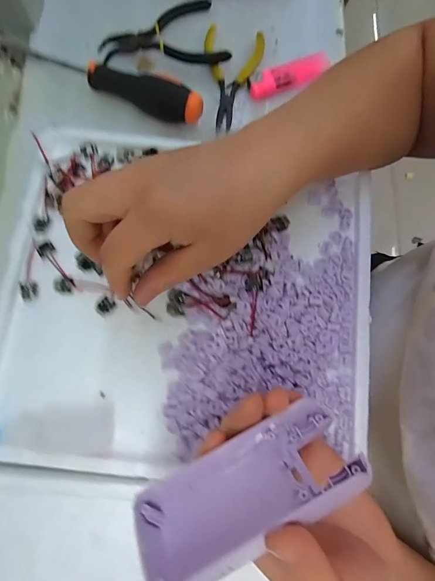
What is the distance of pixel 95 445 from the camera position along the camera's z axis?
0.732 ft

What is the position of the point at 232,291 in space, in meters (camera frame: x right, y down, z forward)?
(0.011, 0.001, 0.247)

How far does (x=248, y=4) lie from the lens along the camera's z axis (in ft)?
1.07

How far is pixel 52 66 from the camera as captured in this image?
29.8 cm

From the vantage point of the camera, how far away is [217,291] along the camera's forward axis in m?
0.25

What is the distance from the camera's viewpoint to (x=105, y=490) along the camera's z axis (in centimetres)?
21.7

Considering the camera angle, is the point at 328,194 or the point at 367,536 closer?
the point at 367,536

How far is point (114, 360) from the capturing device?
24.3 cm

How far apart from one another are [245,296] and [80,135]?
191 millimetres

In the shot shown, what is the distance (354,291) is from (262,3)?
0.30 m

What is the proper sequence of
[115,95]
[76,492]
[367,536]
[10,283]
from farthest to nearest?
[115,95] > [10,283] > [76,492] > [367,536]

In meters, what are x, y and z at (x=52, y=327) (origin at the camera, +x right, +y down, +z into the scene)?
(-0.122, 0.027, 0.244)

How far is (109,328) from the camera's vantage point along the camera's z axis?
0.25 meters

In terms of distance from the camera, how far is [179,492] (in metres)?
0.17

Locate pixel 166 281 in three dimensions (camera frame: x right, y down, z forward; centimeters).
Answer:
(-3.2, -0.6, 20.7)

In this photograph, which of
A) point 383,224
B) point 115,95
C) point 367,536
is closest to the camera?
point 367,536

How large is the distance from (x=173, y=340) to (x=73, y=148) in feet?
0.59

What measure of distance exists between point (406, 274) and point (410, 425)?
0.519 feet

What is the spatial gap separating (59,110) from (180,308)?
213 millimetres

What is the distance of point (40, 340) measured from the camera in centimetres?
24.1

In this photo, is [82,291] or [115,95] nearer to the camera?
[82,291]

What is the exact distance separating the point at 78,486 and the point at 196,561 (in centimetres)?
10.7

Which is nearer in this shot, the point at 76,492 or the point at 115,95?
the point at 76,492
